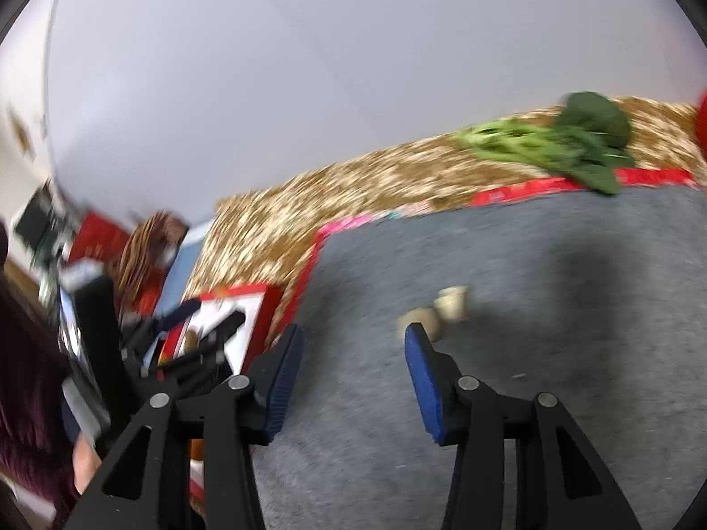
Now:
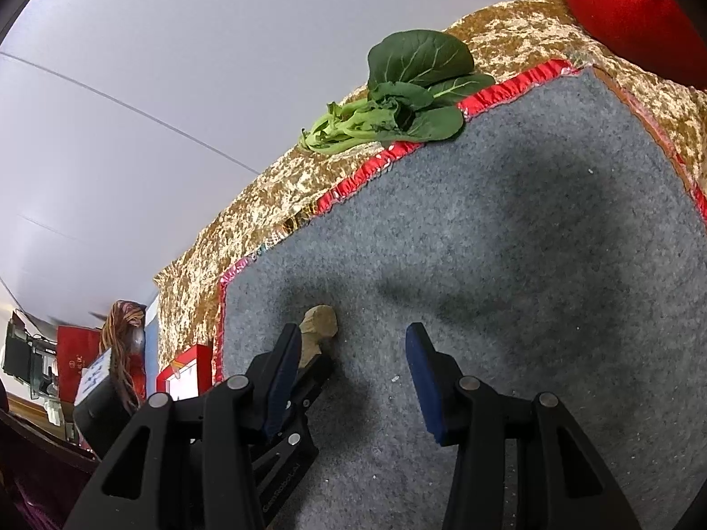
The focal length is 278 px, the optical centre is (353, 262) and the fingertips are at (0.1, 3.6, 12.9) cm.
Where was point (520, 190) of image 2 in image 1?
[644, 255]
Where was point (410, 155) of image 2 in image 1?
[575, 193]
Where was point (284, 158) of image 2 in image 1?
[428, 141]
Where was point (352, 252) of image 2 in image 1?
[503, 251]
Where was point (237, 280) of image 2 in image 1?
[348, 234]
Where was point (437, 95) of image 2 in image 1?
[605, 155]
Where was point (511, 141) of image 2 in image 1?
[647, 217]
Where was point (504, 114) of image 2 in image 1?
[647, 194]
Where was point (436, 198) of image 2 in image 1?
[588, 235]
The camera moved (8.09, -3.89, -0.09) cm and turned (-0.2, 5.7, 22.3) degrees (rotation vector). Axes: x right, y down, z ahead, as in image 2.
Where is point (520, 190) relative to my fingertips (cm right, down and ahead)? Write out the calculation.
In image 1: (644, 255)
Lens distortion: too large to triangulate
Estimated depth ≈ 12.4 cm
Right of the camera ≈ 8.9 cm
Down from the camera ≈ -3.8 cm
From the fingertips = (right, down, depth) - fingertips = (8.9, -3.8, 12.4) - (0.1, 3.6, 12.9) = (8.8, -7.4, -0.5) cm
Between the fingers? no
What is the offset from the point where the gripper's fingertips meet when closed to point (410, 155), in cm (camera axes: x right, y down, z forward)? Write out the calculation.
In image 1: (575, 193)
Lens distortion: too large to triangulate
Estimated depth ≈ 17.1 cm
Right of the camera ≈ 3.8 cm
Down from the camera ≈ -7.1 cm
From the fingertips = (right, down, depth) - fingertips = (3.8, -7.1, 17.1) - (0.1, 3.6, 12.9) = (3.7, -10.7, 4.2) cm
Between the fingers? no
